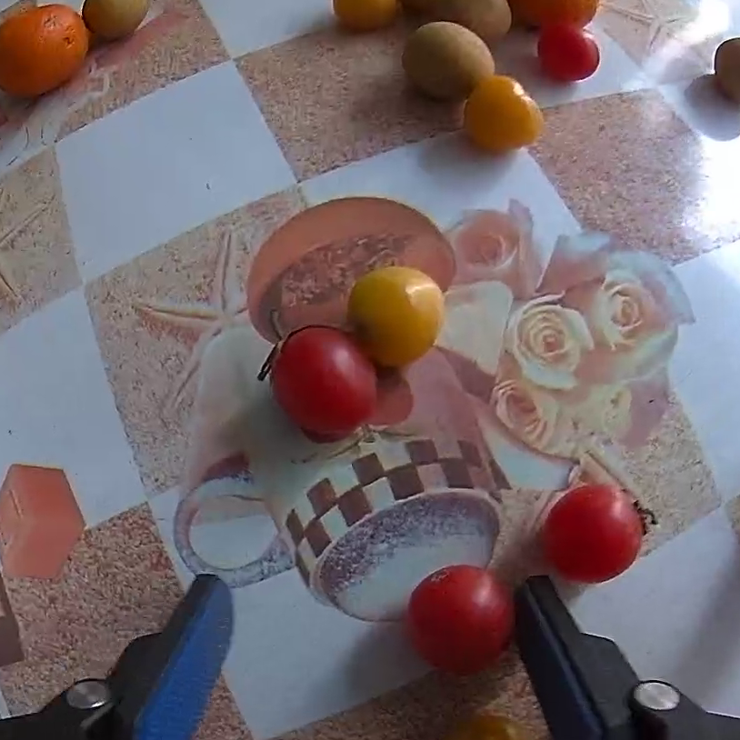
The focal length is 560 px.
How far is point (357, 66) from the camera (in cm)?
15.1
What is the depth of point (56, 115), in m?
0.150
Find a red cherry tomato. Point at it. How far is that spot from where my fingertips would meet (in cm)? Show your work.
Where the fingertips would meet: pixel (370, 584), depth ≈ 13.1 cm
Red cherry tomato: pixel (459, 612), depth ≈ 10.6 cm
Forward = object depth - fingertip depth = 10.6 - 13.1 = -2.5 cm
Right of the fingertips ≈ 1.8 cm
Down from the fingertips ≈ -0.1 cm
Total distance = sqrt(forward^2 + right^2 + down^2) = sqrt((-2.5)^2 + 1.8^2 + (-0.1)^2) = 3.1 cm
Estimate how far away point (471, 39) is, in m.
0.127
